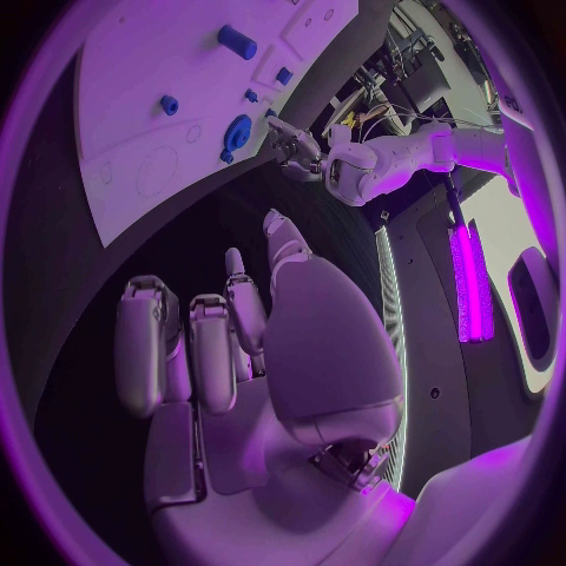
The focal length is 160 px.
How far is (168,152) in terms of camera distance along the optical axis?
0.143 meters

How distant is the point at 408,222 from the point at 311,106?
7.883 ft

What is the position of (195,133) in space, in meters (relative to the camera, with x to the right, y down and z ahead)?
(-0.113, -0.162, 0.160)

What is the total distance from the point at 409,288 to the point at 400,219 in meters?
1.198

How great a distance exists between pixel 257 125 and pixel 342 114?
5.295 ft

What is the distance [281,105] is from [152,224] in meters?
0.342

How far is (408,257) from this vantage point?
1622mm

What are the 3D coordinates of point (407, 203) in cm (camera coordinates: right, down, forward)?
(214.9, -107.2, 201.3)

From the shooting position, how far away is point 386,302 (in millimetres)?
1592

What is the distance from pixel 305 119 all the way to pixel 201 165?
0.496 m

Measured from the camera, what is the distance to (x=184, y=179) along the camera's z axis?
0.697 feet

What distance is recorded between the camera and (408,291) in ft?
4.627

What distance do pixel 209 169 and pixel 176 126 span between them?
0.442ft

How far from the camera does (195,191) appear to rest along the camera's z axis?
0.962 feet

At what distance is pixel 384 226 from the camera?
226.3cm

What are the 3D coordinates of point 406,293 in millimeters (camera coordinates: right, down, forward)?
(1410, 85, 1427)

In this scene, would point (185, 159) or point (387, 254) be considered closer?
point (185, 159)

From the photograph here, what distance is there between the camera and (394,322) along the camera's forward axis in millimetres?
1381

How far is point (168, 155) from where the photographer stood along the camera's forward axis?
0.477 feet
